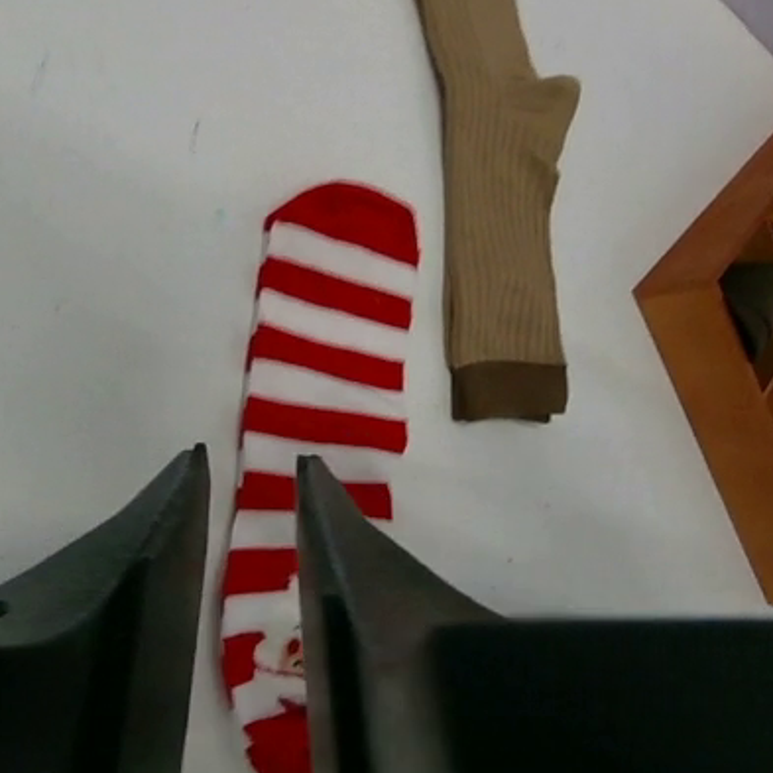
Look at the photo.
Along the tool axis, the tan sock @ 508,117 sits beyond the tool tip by 28.7cm.
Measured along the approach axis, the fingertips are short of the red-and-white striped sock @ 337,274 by 16.9cm.
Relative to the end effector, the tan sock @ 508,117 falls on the right.
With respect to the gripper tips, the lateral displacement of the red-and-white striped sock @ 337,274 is 2.8cm right.
